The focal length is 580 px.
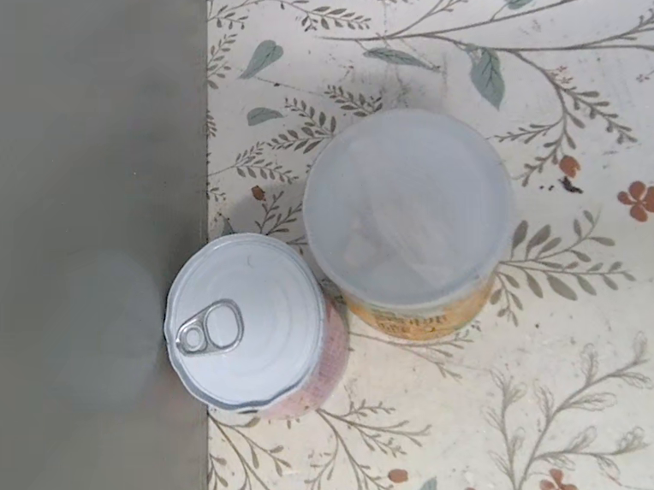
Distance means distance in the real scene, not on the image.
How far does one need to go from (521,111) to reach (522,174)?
3.3cm

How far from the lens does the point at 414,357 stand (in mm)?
303

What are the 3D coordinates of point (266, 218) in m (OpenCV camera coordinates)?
(-0.038, -0.015, 0.336)

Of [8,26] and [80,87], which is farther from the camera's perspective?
[80,87]

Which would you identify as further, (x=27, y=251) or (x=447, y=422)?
(x=447, y=422)

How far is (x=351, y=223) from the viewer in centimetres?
23.7

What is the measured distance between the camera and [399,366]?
30.3 centimetres

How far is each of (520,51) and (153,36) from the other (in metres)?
0.196

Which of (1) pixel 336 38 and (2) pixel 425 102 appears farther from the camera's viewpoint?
(1) pixel 336 38

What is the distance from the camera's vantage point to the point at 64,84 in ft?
0.660

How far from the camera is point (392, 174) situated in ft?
0.783

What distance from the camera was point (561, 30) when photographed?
0.336 m

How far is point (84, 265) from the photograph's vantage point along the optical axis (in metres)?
0.204

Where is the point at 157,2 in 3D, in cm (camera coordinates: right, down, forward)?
(-9.4, -12.7, 30.2)

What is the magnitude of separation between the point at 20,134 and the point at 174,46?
166mm

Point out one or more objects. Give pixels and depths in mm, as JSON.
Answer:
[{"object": "pink can", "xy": [244, 324], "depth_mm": 258}, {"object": "plastic-lidded orange can", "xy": [409, 226], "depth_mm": 233}]

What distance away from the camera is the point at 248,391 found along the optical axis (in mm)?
251

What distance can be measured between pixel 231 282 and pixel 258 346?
30 millimetres
